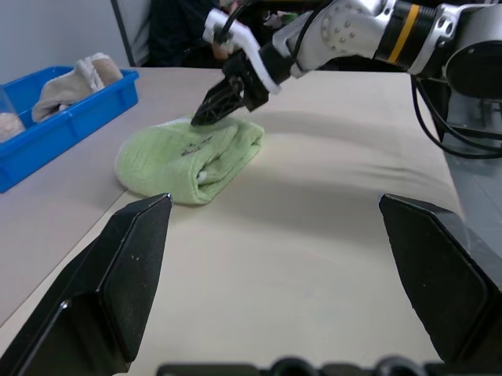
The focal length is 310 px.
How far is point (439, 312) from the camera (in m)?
0.07
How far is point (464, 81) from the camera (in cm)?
28.8
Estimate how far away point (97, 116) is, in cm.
54.1
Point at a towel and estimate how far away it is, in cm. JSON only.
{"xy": [183, 157], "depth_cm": 35.6}
